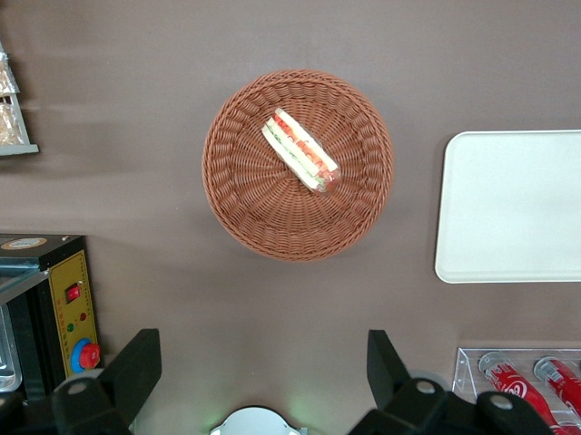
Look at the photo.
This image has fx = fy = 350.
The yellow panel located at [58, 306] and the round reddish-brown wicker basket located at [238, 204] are 32.9 centimeters apart.
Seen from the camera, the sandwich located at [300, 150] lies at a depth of 49.2 centimeters.
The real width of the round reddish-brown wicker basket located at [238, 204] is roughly 29.4 centimeters.
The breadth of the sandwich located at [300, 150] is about 5.1 centimeters.
